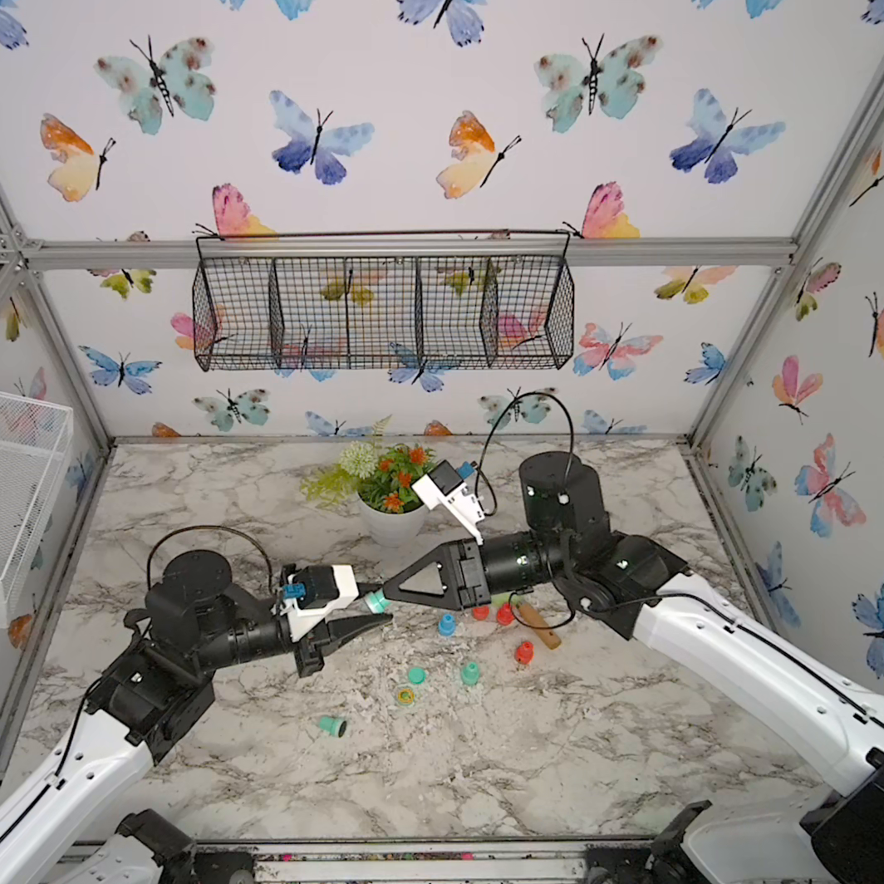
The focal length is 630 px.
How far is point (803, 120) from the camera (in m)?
0.830
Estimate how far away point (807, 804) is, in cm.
51.7
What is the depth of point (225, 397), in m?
1.198
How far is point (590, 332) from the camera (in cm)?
109.7
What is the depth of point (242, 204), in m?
0.920
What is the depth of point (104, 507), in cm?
114.6
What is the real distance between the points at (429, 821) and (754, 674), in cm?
48.8
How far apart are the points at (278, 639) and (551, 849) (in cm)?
48.6
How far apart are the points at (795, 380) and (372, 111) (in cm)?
76.3
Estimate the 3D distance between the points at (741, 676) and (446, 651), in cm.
51.4
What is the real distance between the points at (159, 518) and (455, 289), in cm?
64.4
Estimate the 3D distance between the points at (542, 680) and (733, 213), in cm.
74.7
